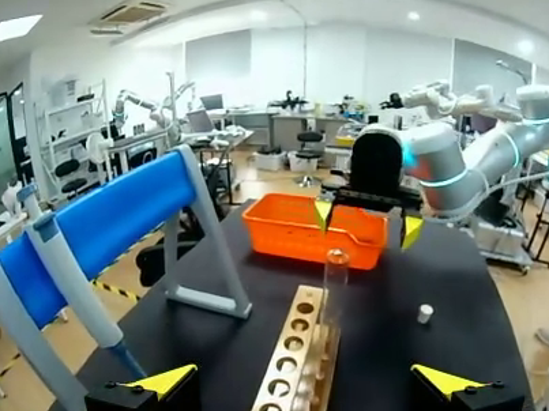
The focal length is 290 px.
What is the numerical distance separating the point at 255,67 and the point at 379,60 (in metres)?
2.29

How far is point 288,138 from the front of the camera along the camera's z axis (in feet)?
13.65

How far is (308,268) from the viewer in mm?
562

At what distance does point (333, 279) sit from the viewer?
23.4 centimetres

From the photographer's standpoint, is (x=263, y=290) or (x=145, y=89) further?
(x=145, y=89)

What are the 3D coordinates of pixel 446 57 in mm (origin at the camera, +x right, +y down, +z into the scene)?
(2794, -2753, 3909)

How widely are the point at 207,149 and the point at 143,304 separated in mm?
1622

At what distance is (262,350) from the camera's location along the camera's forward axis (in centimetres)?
37.7

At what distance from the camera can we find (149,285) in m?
1.19

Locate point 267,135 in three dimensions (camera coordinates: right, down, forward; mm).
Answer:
(-143, -1341, 5401)

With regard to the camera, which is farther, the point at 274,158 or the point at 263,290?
the point at 274,158

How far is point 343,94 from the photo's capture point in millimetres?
4791

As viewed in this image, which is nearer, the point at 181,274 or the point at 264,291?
the point at 264,291

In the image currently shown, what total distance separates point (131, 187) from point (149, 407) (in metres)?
0.26

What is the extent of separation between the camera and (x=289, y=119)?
403.4 centimetres

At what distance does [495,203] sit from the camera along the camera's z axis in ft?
5.75

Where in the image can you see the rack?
[292,387]

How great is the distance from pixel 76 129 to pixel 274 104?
10.643ft
